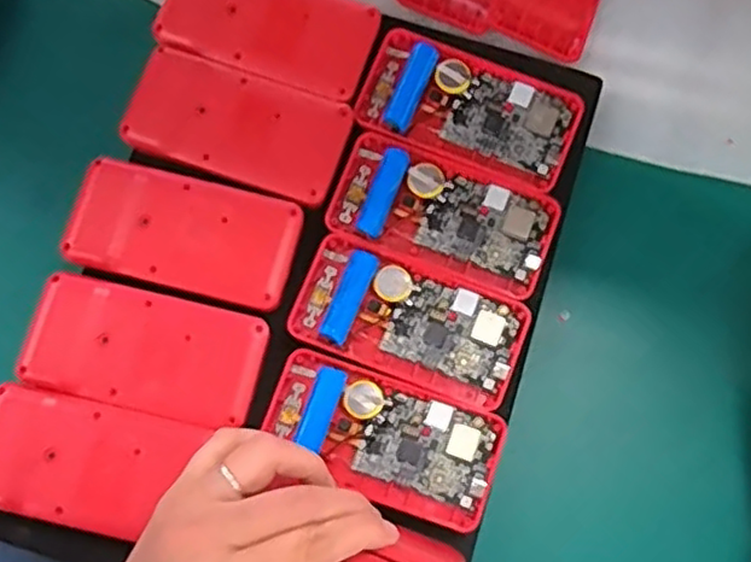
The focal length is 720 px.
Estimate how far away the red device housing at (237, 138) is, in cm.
39.9
